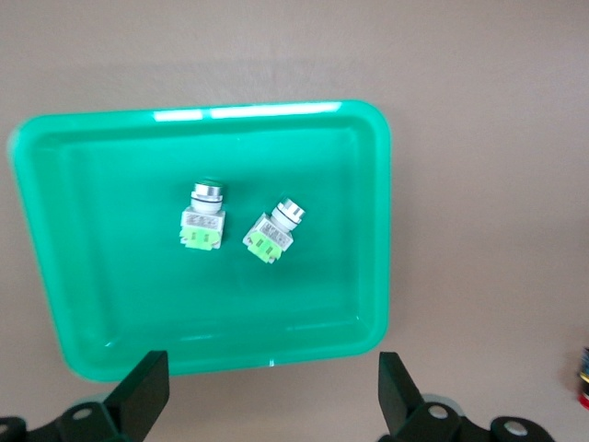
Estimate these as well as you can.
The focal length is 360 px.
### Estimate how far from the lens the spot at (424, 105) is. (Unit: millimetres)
About 353mm.

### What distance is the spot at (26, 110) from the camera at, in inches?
12.5in, roughly.

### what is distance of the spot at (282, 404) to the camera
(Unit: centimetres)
Approximately 42.9cm.

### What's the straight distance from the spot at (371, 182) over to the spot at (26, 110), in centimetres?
~32.4cm

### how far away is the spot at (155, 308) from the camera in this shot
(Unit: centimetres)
Looks like 37.9cm.

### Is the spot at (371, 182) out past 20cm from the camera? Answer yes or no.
yes

